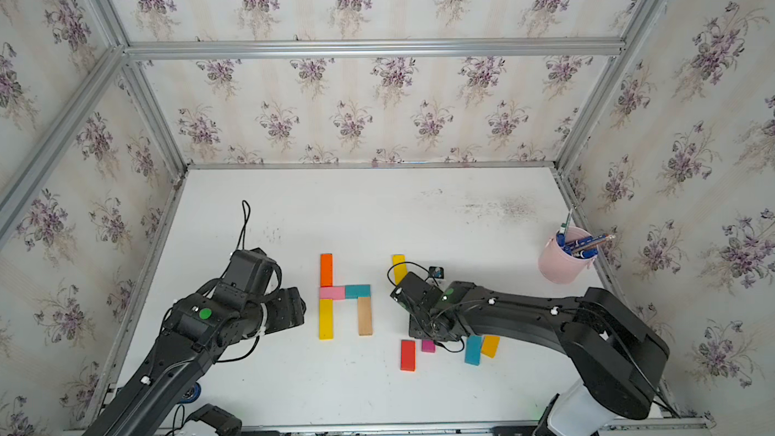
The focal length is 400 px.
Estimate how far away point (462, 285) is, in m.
0.665
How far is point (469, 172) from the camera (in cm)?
125.5
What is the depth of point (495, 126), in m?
1.185
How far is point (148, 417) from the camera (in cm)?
43.8
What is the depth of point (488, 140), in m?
1.216
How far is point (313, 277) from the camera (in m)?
0.980
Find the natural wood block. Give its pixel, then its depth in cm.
(365, 309), 92.5 cm
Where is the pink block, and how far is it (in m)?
(325, 291), 0.961 m
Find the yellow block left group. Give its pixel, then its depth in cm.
(326, 306), 93.3 cm
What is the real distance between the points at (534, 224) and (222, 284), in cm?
86.2
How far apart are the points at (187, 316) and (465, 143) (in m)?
0.952
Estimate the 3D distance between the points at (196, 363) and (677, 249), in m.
0.953
